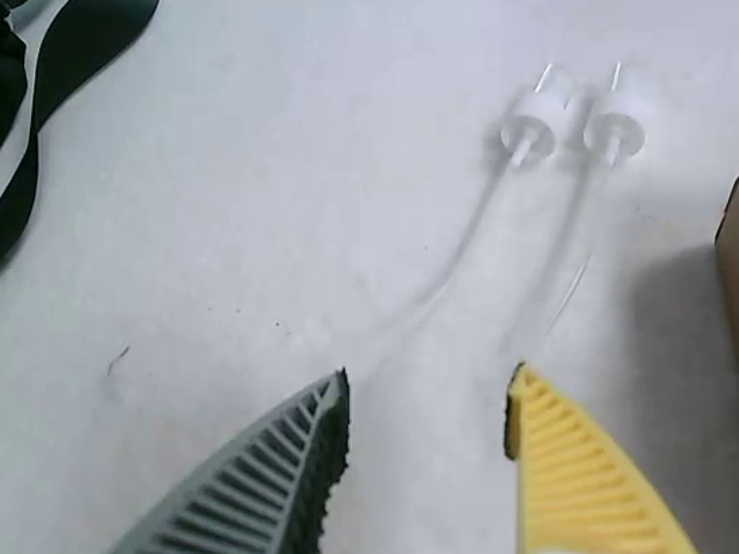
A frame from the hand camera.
**Question:** What distance separates the spot at pixel x=200, y=547 from the camera? Roughly is fine.
**Answer:** 8 cm

**Question:** Does the gap between the lens and the spot at pixel x=605, y=188 exceed 10 cm? (Y/N)
**Answer:** Y

**Question:** What's the distance from my viewpoint to the spot at pixel x=347, y=224? Roughly is fine.
**Answer:** 26 cm

**Question:** How far is the spot at pixel x=605, y=188 from the spot at pixel x=200, y=547? Roughly is fine.
**Answer:** 22 cm

**Question:** From the camera, how far is the spot at pixel x=703, y=511? Roughly is fine.
**Answer:** 18 cm

**Question:** Can you tell me which is farther away, the spot at pixel x=348, y=270 or the spot at pixel x=494, y=454?
**Answer:** the spot at pixel x=348, y=270

